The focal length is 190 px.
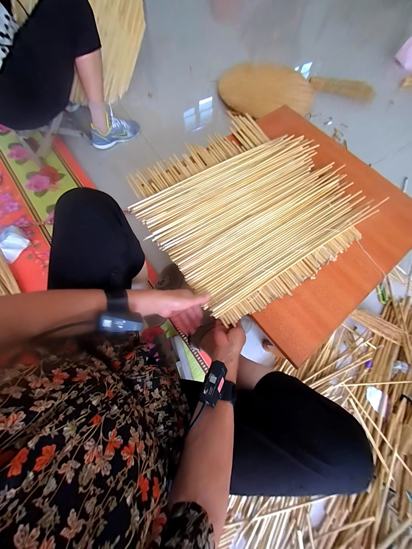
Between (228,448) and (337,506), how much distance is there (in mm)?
631

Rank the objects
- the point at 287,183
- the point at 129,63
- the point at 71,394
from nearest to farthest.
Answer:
the point at 71,394 < the point at 287,183 < the point at 129,63

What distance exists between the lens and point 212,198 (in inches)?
23.51

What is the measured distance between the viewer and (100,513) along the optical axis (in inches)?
6.13

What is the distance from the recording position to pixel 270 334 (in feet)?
1.627

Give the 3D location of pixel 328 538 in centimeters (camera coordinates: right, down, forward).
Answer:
(35.6, 76.5, 55.5)

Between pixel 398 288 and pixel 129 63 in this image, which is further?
pixel 129 63

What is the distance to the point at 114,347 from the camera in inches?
12.98

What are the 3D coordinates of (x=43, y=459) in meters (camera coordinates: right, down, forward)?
(-0.130, 0.149, 0.154)

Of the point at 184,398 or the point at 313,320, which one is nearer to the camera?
the point at 184,398

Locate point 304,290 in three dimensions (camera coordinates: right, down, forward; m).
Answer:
(0.272, 0.043, 0.530)

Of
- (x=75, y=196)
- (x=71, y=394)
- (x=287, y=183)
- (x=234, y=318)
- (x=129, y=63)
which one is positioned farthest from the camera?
(x=129, y=63)

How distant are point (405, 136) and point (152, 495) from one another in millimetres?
1822

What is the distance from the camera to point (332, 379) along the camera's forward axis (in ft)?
2.095

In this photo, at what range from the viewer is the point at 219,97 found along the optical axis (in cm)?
114.8

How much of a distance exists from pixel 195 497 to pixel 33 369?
0.260 meters

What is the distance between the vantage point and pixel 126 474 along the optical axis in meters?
0.182

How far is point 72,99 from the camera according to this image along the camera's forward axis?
92.3 cm

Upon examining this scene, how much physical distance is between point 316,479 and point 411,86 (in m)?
2.054

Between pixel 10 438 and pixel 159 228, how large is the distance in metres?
0.478

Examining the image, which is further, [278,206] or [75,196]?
[278,206]

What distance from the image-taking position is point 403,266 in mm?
787

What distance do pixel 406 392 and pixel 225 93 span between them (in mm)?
1596
